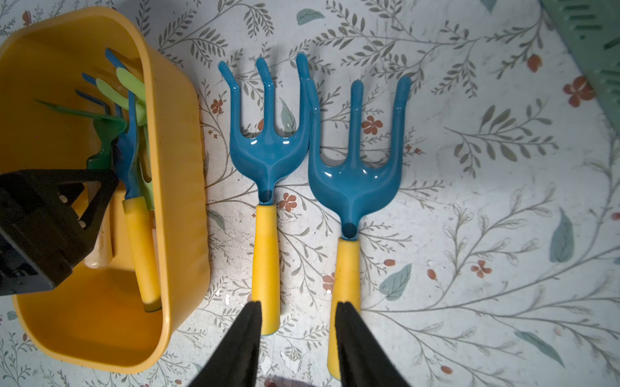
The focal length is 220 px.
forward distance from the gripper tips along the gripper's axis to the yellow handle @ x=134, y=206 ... 0.115 meters
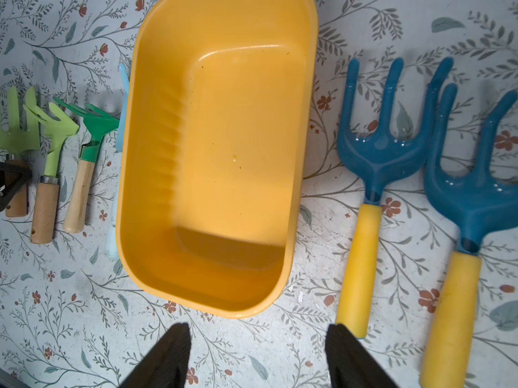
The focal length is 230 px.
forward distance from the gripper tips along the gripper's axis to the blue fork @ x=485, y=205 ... 0.093 meters
